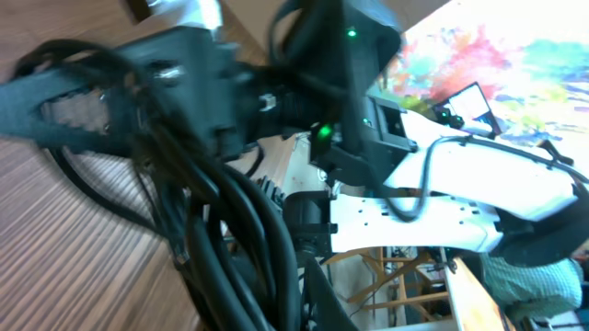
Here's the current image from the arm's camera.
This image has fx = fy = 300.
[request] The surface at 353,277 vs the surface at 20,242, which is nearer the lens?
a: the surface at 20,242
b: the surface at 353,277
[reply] a
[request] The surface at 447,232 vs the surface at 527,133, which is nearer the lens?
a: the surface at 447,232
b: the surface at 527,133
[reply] a
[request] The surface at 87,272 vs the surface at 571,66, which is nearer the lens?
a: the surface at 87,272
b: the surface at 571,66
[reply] a
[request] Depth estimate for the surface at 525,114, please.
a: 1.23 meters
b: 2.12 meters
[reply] b
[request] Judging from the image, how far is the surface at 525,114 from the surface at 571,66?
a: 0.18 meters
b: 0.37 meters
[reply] b
